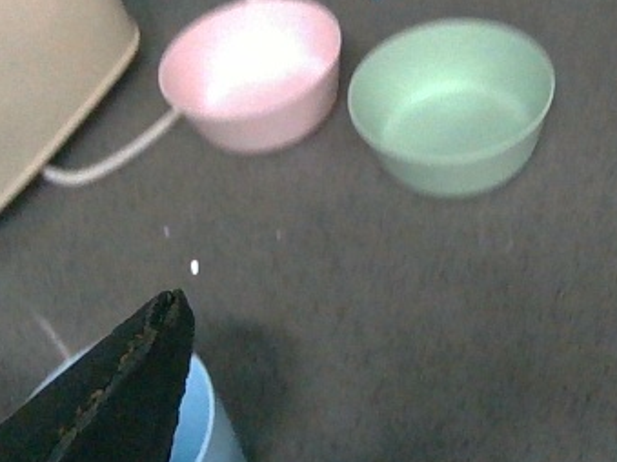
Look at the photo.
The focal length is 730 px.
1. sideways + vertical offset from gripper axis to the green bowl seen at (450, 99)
0.019 metres to the right and 0.139 metres down
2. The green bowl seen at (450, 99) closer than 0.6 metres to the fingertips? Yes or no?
yes
